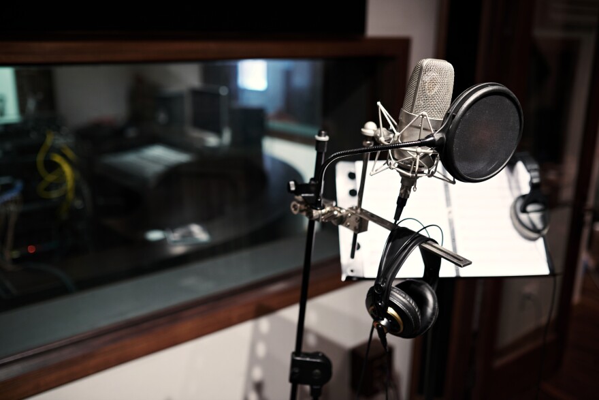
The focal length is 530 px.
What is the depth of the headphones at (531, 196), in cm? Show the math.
Opposite edges: (528, 153), (529, 240)
Physical span ~ 20.7 cm
Span in the image = sqrt((529 - 528)**2 + (240 - 153)**2) = 87 px
Depth = focal length * physical span / span in the image = 530 * 20.7 / 87 = 126.1 cm
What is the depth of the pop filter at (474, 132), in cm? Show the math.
Opposite edges: (479, 84), (479, 182)
Physical span ~ 15.0 cm
Span in the image = 182 - 84 = 98 px
Depth = focal length * physical span / span in the image = 530 * 15.0 / 98 = 81.1 cm
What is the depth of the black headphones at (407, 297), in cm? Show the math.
Opposite edges: (403, 226), (403, 338)
Physical span ~ 19.3 cm
Span in the image = 338 - 226 = 112 px
Depth = focal length * physical span / span in the image = 530 * 19.3 / 112 = 91.3 cm
